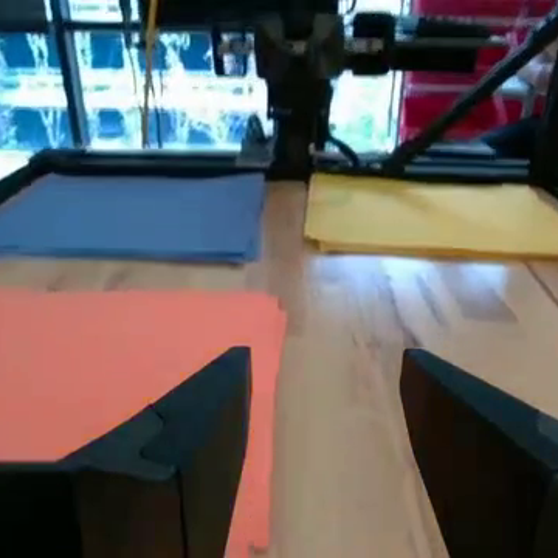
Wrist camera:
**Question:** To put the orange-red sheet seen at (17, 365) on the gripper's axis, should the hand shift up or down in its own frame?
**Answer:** It's down in the gripper's frame.

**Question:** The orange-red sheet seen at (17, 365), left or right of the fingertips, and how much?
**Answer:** Close to 7.2 in left.

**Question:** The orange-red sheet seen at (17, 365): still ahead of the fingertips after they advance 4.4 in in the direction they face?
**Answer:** yep

